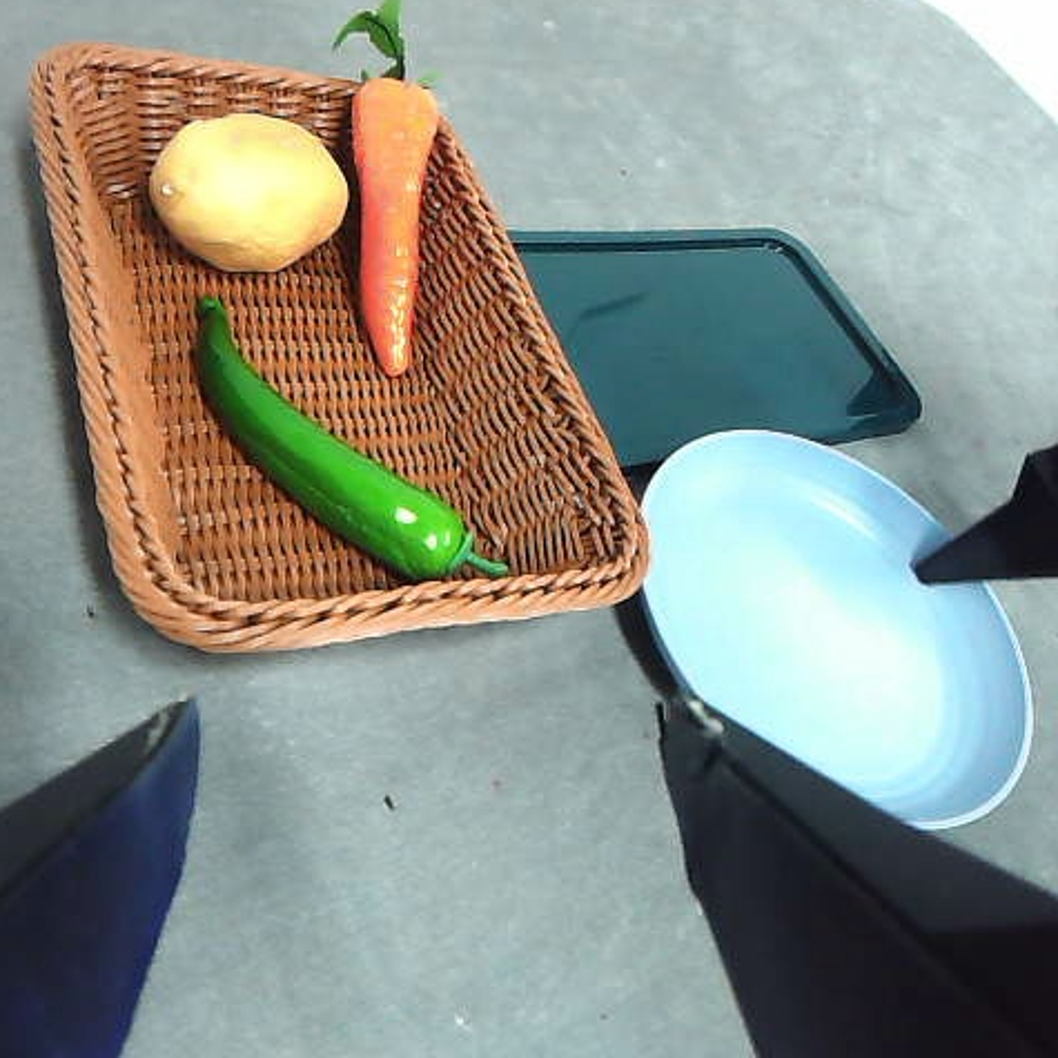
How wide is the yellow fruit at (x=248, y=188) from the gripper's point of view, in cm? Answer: 8.3 centimeters.
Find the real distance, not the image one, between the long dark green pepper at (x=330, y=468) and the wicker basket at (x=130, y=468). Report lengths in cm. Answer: 7.5 centimeters.
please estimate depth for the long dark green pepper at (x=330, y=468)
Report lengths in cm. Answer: 37.2 centimeters.
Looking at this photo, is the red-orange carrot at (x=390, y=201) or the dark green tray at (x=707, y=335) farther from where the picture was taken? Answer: The dark green tray.
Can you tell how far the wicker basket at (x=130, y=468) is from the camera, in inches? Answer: 12.9 inches.
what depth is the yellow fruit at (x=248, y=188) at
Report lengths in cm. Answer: 40.7 centimeters.
